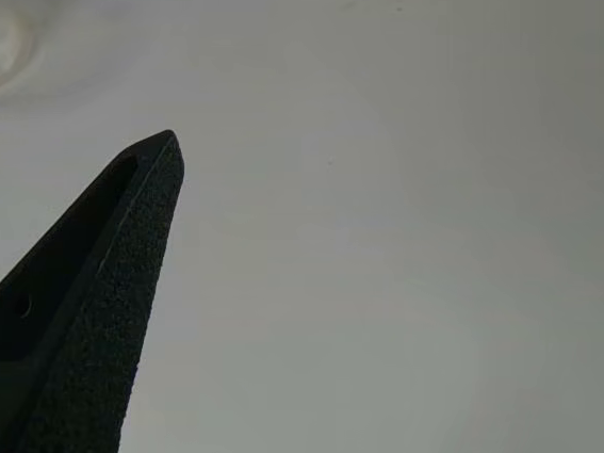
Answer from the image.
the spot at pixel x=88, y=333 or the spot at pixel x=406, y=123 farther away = spot at pixel x=406, y=123
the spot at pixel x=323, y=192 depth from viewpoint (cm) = 33.9
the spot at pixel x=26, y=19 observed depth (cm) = 38.8
